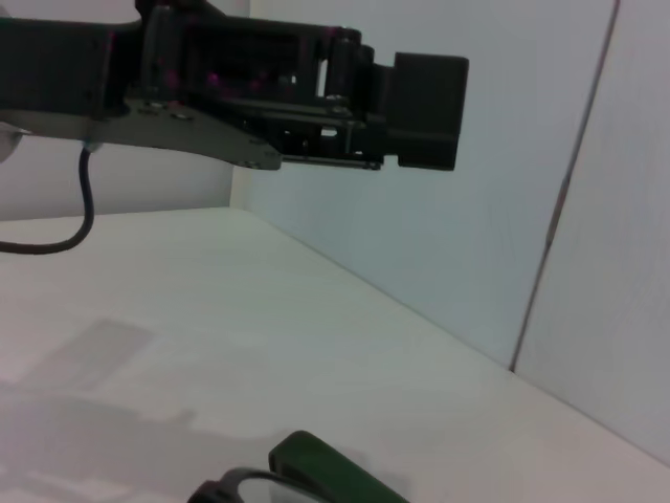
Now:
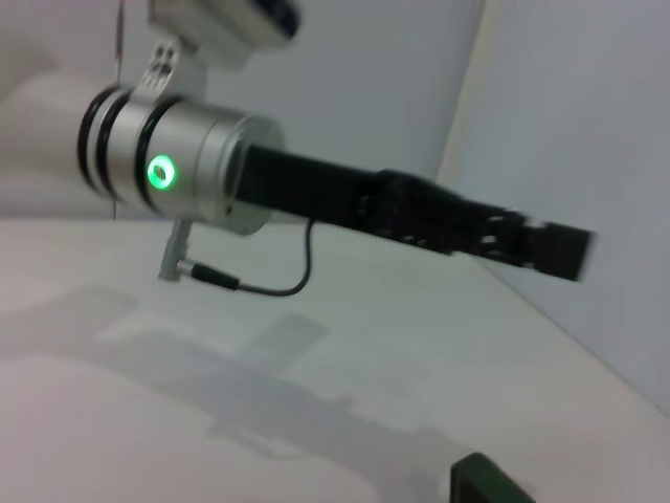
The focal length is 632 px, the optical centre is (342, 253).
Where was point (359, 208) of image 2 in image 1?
moved
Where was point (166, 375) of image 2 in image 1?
out of view
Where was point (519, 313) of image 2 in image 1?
[336, 287]
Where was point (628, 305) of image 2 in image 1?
[438, 256]
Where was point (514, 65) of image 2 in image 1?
hidden
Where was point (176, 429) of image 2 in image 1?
out of view
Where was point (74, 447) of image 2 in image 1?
out of view
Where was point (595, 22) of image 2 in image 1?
out of view
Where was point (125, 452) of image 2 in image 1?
out of view
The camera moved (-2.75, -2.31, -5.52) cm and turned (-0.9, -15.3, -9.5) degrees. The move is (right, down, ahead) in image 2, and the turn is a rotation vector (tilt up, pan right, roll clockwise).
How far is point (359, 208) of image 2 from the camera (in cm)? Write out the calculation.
Same point in image 1: it moved, so can't triangulate
Estimated depth ≈ 23.0 cm
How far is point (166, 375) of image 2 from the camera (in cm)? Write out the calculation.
Same point in image 1: out of view, so can't triangulate
Estimated depth ≈ 40.0 cm
